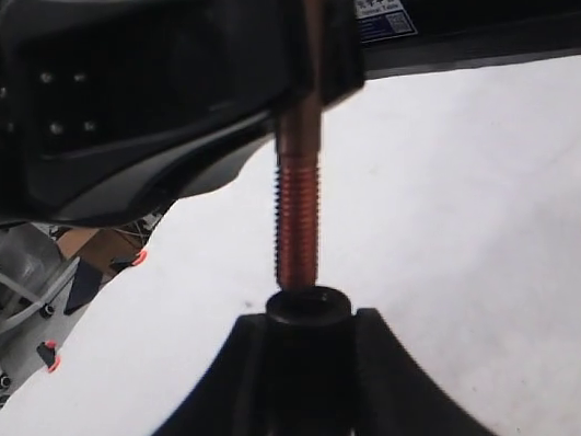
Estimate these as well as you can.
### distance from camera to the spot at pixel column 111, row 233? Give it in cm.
Roughly 221 cm.

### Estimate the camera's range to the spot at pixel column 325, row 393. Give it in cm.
Roughly 11 cm.

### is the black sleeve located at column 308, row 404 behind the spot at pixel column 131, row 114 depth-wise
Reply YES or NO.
NO.

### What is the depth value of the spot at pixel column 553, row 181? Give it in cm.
Roughly 38 cm.

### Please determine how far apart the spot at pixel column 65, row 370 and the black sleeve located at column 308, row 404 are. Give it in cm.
Roughly 61 cm.

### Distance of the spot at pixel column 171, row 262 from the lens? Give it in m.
Roughly 0.65 m.

